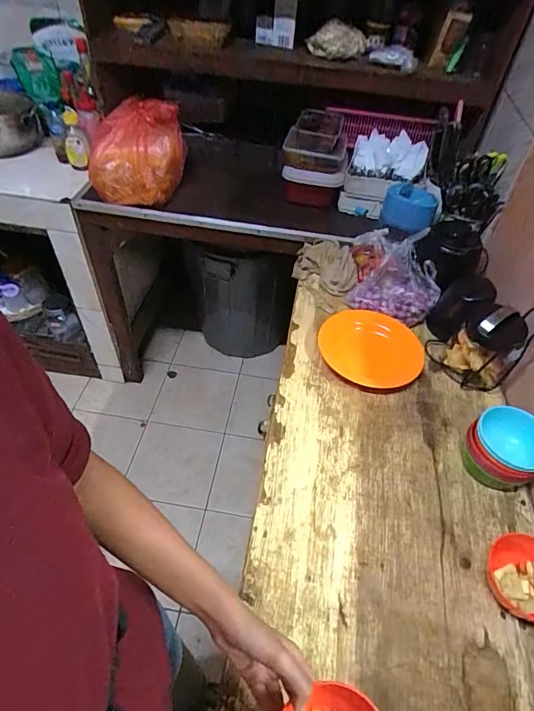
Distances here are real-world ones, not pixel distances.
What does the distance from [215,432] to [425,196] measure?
1043mm

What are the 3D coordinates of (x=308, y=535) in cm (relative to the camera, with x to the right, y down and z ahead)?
(6.1, 26.8, 63.3)

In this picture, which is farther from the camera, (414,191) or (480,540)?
(414,191)

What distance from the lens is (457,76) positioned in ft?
3.525

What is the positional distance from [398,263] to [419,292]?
0.266 ft

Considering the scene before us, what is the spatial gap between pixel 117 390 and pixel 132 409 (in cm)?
10.3

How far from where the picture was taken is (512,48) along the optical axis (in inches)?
37.98

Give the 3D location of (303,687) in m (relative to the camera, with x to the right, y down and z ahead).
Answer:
(0.033, 0.303, 0.387)

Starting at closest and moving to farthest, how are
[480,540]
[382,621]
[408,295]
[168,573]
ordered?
[168,573], [382,621], [480,540], [408,295]

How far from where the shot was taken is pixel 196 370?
5.730 feet

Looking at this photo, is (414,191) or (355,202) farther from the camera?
(355,202)

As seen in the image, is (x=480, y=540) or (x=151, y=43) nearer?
(x=480, y=540)

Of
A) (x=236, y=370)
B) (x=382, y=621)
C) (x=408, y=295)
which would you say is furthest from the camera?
(x=236, y=370)

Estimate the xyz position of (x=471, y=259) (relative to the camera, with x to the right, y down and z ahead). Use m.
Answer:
(0.440, -0.207, 0.915)

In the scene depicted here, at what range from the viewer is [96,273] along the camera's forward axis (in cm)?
130.4

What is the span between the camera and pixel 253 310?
1529 millimetres

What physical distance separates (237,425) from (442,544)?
1.036m

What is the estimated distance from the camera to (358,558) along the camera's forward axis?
0.615m

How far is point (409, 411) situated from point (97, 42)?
1.220 meters

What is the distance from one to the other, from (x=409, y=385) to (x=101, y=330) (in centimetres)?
108.1

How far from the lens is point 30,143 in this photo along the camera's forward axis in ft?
4.035

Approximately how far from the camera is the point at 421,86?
1.007 metres

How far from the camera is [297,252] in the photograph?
1.107 m
